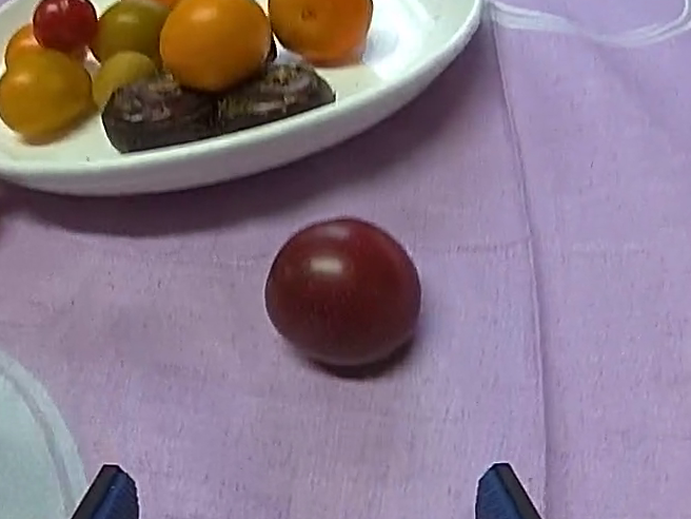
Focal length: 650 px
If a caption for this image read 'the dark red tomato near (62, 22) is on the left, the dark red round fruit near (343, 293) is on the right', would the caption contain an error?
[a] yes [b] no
[b] no
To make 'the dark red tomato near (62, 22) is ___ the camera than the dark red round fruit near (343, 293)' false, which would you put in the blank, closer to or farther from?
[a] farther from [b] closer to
[b] closer to
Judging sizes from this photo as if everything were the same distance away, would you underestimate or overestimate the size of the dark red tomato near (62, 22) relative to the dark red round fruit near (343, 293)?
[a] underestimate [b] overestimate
[a] underestimate
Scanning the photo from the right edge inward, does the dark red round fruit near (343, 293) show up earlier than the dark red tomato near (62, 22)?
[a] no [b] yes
[b] yes
